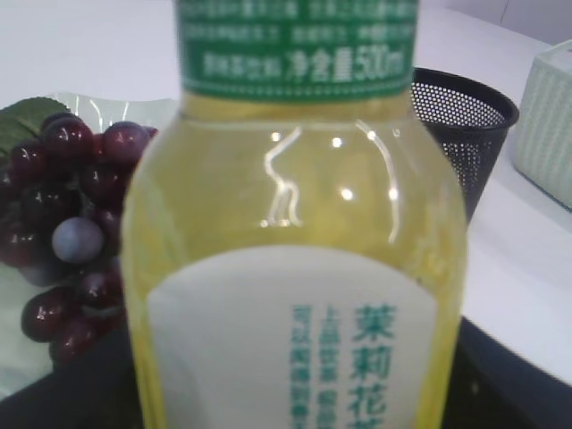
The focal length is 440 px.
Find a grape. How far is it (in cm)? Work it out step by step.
Position in the image: (63, 241)
Opposite edges: (78, 217), (78, 264)
Apparent size = 264 - 217 = 47 px
Actual size ≈ 1.8 cm
Depth = focal length × actual size / apparent size = 440 × 1.8 / 47 = 16.9 cm
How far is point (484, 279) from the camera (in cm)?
26.2
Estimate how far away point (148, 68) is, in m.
0.48
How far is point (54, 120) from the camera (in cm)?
18.7
